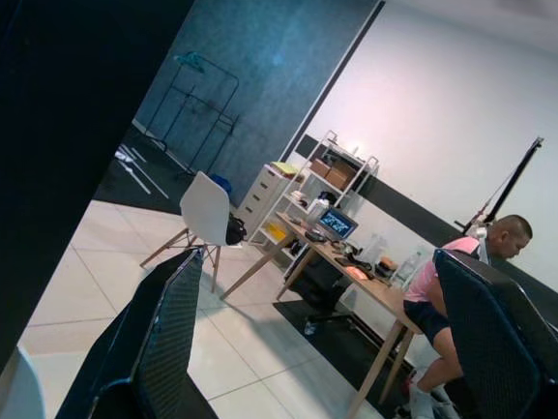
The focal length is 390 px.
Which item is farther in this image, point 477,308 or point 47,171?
point 47,171

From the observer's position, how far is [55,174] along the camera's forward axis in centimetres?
50.4

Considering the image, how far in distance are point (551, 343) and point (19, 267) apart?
62.2 cm

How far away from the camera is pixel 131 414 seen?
0.224ft

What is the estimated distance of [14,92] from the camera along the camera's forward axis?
1.339 ft

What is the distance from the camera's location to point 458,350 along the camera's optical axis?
96 mm

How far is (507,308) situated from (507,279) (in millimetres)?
12

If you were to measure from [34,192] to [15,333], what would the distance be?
0.865 ft

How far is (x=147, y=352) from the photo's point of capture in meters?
0.071

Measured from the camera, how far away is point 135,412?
69 millimetres

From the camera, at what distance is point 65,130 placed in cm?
48.0

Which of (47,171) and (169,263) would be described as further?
(47,171)

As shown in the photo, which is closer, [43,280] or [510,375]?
[510,375]

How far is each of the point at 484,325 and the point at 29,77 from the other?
47.3cm

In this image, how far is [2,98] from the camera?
40.2 cm

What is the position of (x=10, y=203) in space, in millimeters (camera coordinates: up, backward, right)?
(7, -477, -319)

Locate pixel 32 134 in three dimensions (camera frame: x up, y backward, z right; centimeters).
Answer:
(8.4, -44.8, -27.5)
